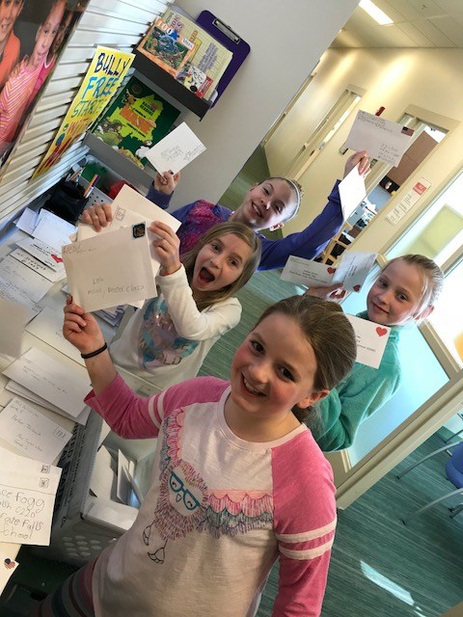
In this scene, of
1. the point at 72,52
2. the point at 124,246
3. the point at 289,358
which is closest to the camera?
the point at 289,358

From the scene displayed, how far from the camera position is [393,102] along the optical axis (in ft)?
25.8

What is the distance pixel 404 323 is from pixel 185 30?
1.94 metres

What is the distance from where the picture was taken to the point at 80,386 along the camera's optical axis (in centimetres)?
157

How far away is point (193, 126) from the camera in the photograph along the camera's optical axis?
10.7 feet

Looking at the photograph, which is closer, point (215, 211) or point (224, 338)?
point (215, 211)

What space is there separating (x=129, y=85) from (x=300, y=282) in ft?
5.36

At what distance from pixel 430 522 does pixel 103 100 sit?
165 inches

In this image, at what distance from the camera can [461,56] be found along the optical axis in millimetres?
6457

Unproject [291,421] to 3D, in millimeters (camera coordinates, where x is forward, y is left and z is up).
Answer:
(1104, -132, -248)

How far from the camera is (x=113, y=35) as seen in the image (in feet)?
6.41

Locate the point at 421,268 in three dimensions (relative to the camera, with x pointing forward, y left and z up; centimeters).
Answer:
(200, -75, 16)

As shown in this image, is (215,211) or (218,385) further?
(215,211)

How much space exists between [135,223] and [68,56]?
1.89 ft

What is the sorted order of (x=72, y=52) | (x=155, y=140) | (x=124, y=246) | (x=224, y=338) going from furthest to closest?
1. (x=224, y=338)
2. (x=155, y=140)
3. (x=72, y=52)
4. (x=124, y=246)

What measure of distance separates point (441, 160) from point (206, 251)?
5169 mm

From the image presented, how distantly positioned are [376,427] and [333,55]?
38.1 feet

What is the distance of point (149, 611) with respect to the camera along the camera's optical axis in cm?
110

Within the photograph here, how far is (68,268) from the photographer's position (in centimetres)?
124

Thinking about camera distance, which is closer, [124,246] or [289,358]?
[289,358]

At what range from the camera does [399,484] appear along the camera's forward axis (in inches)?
185

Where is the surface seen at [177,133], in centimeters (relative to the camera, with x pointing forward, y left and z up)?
(198, 21, 69)

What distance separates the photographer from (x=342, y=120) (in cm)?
983
